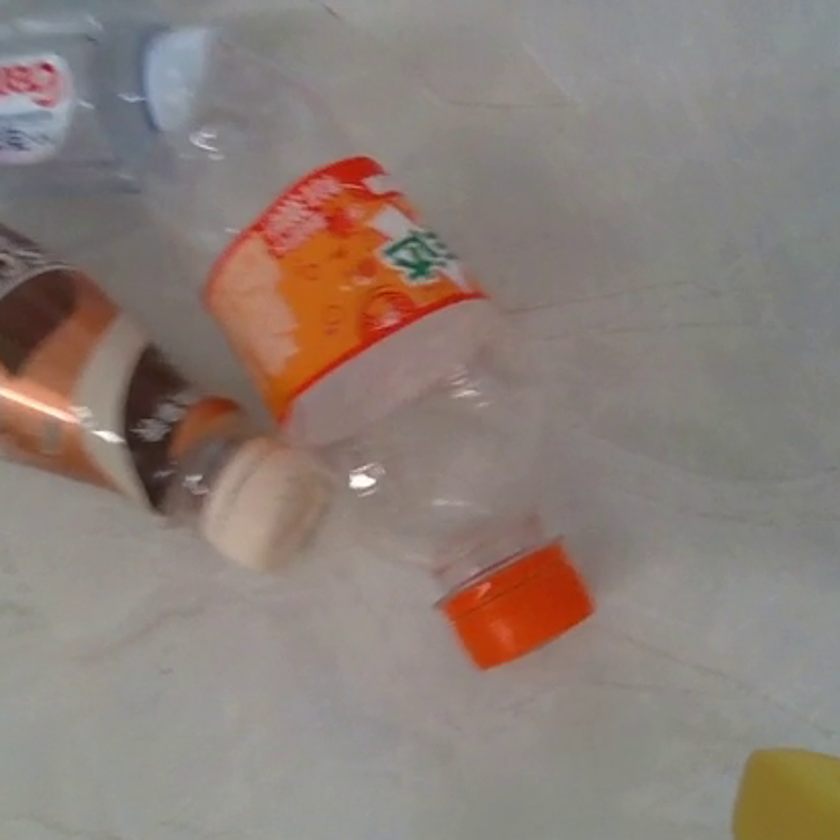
Does the brown bottle at pixel <11, 368> need moving right or left to be centred horizontally in the frame?
right
Does the brown bottle at pixel <11, 368> appear to the left or to the right of the orange-labelled bottle at pixel <368, 358> in the frame?
left
